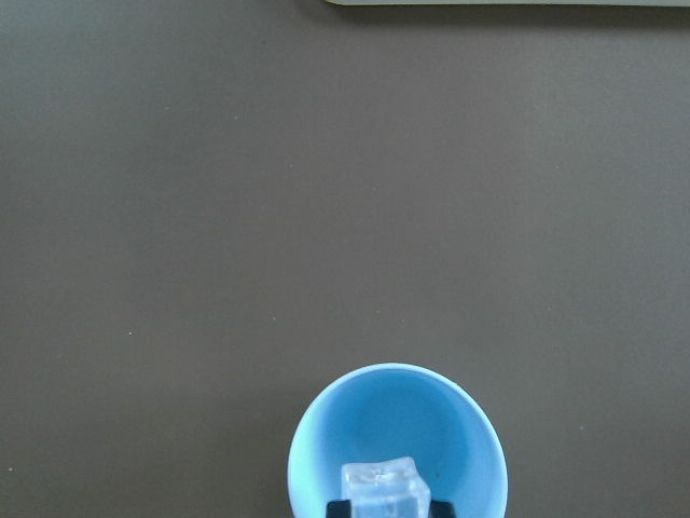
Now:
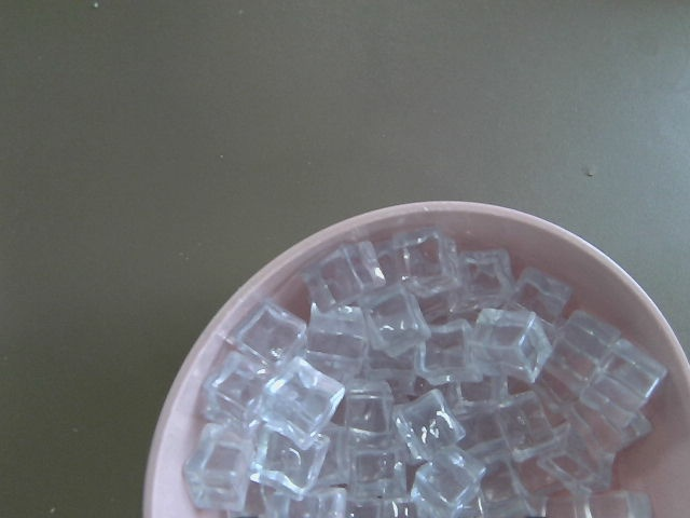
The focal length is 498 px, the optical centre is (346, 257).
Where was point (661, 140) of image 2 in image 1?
out of view
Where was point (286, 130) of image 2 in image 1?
out of view
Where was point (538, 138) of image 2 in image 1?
out of view
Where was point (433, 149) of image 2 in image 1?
out of view
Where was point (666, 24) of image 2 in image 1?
out of view
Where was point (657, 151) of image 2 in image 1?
out of view
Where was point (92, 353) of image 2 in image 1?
out of view
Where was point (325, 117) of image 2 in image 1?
out of view
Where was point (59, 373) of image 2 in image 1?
out of view
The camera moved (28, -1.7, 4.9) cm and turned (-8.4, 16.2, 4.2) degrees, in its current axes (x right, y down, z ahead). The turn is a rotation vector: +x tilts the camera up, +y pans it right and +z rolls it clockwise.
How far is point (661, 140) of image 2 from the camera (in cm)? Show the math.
Match in image 1: out of view, so can't triangulate
Estimated depth ≈ 29.2 cm
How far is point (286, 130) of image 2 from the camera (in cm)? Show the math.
Match in image 1: out of view, so can't triangulate
Estimated depth ≈ 26.2 cm
